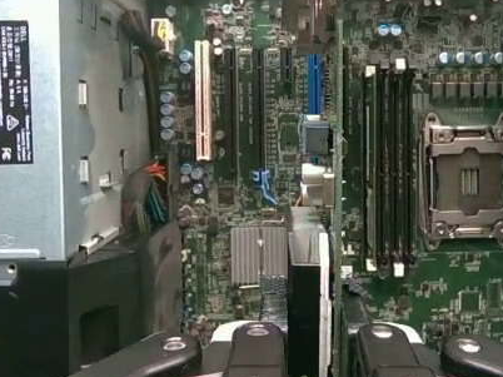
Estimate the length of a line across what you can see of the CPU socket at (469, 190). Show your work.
Actual size ≈ 8.3 cm
Edges: (469, 127), (469, 238)
Size in the image = 238 - 127 = 111 px
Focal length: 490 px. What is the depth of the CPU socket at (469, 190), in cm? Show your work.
Distance = focal length · actual size / size in the image = 490 · 8.3 / 111 = 36.6 cm
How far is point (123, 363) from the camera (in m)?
0.091
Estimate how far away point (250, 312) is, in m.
0.370
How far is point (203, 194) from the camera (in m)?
0.368
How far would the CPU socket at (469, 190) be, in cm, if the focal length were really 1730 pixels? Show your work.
Distance = focal length · actual size / size in the image = 1730 · 8.3 / 111 = 129.4 cm
